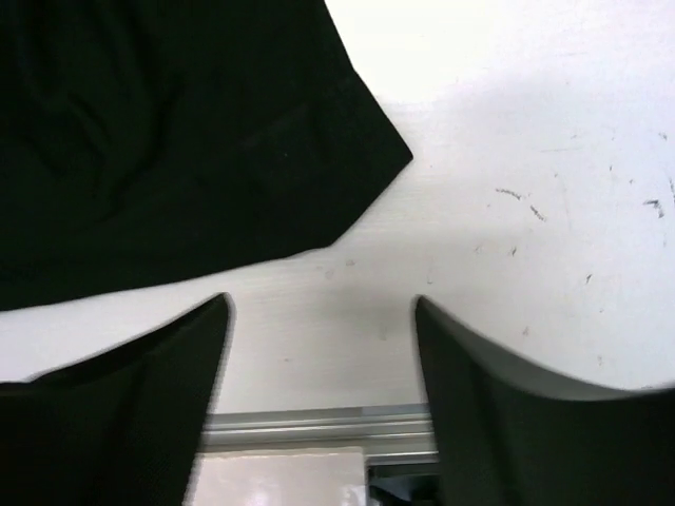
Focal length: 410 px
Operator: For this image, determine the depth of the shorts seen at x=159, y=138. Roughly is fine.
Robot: That's 9in.
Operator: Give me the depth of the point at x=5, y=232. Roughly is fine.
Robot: The camera is 10in from the point at x=5, y=232.
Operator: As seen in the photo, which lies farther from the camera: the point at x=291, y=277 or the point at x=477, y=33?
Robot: The point at x=291, y=277 is more distant.
